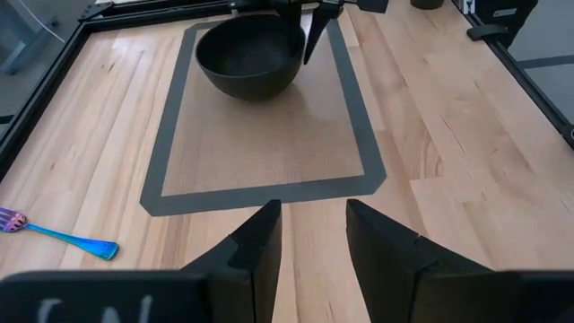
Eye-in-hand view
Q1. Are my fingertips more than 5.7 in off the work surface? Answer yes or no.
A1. Yes.

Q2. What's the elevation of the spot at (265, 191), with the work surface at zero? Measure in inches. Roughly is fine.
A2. 0 in.

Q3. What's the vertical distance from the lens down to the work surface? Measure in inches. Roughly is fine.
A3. 12 in.

